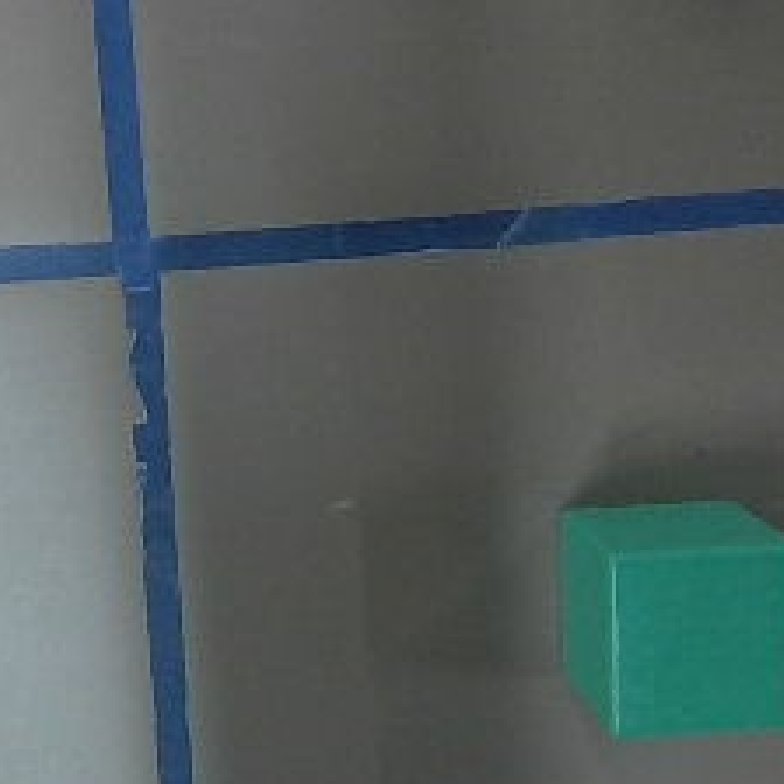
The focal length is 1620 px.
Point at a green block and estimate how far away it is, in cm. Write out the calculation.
Position in the image: (684, 593)
Endpoints: (677, 506), (689, 734)
Span in pixels = sqrt((689 - 677)**2 + (734 - 506)**2) = 228 px
Physical span ~ 6.2 cm
Distance from the camera = focal length * physical span / span in pixels = 1620 * 6.2 / 228 = 44.1 cm
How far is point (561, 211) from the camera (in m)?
0.444
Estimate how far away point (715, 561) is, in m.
0.410
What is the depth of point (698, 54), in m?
0.437
